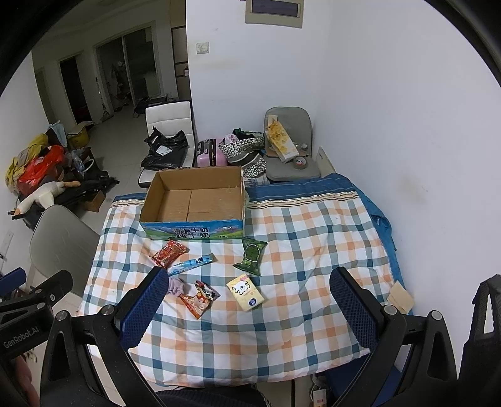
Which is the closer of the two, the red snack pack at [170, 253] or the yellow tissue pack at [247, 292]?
The yellow tissue pack
